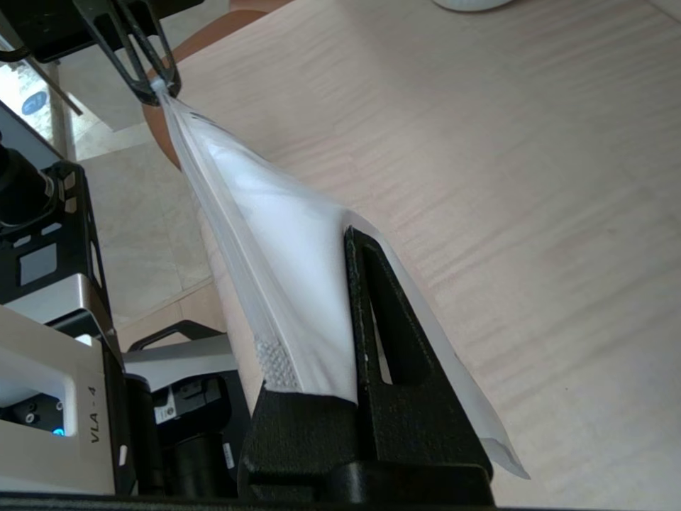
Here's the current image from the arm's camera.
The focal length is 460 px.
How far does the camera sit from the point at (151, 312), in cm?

127.7 centimeters.

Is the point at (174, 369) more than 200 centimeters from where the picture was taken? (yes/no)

No.

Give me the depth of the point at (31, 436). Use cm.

35.9 centimeters.

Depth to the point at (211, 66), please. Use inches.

16.5 inches.

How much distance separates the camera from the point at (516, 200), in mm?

282 millimeters.

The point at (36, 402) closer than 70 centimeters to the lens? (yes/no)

Yes.

